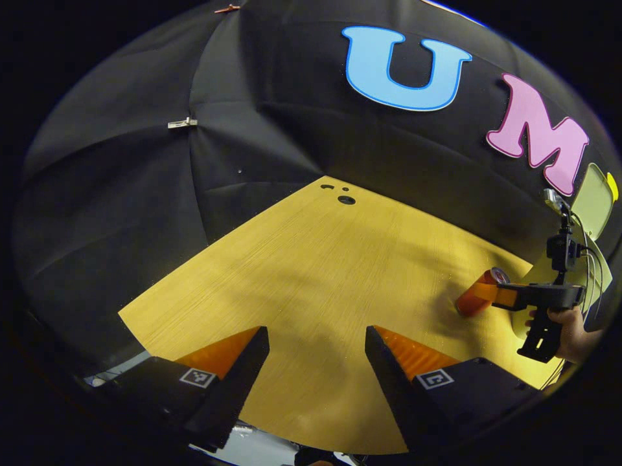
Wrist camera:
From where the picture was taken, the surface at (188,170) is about fifty-five centimetres away.
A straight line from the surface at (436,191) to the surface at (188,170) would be seventy-seven centimetres long.
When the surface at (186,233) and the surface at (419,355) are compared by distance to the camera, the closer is the surface at (419,355).
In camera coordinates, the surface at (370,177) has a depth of sixty-three centimetres.
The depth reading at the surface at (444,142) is forty-two centimetres.
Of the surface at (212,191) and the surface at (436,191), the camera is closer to the surface at (436,191).
